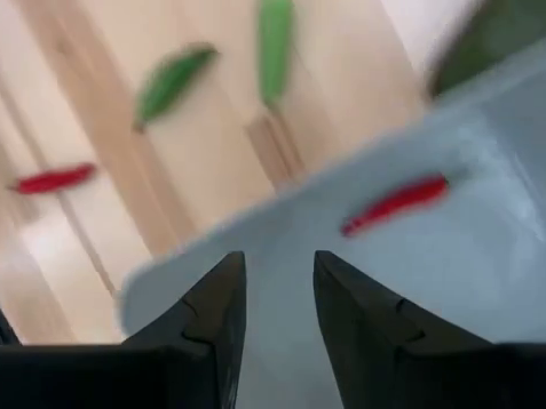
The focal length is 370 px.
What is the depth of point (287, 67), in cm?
18.7
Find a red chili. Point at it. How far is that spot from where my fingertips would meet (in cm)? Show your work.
Where the fingertips would meet: pixel (280, 270), depth ≈ 10.9 cm
Red chili: pixel (50, 181), depth ≈ 22.8 cm
Forward = object depth − fingertip depth = 22.8 − 10.9 = 11.9 cm
Right of the fingertips ≈ -13.0 cm
Down from the fingertips ≈ -3.4 cm
Straight-line distance = √(forward² + right² + down²) = √(11.9² + (-13.0)² + (-3.4)²) = 17.9 cm
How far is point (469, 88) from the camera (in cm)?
15.5
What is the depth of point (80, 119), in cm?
22.5
